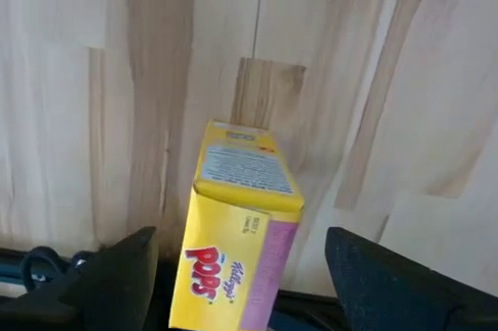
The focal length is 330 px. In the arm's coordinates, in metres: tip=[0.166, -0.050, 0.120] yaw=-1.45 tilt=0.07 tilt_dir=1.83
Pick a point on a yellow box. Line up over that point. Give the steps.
Yellow box: pixel (247, 200)
Spot straight below the gripper: (246, 225)
Gap right in the picture ≈ 0.000 m
Gap up in the picture ≈ 0.009 m
Picture right, in the arm's axes = (cos(yaw), sin(yaw)) = (cos(-1.45), sin(-1.45)) = (0.121, -0.993)
Picture up, in the arm's axes = (-sin(yaw), cos(yaw)) = (0.993, 0.121)
Move = gap right × picture right + gap up × picture up = 0.000 × (0.121, -0.993) + 0.009 × (0.993, 0.121) = (0.009, 0.001) m
Goal = tip + move = (0.166, -0.050) + (0.009, 0.001) = (0.175, -0.049) m
Length of the move = √(0.009² + 0.001²) = 0.009 m
Lined up before the move (within 0.02 m)? 0.009 < 0.02, so yes
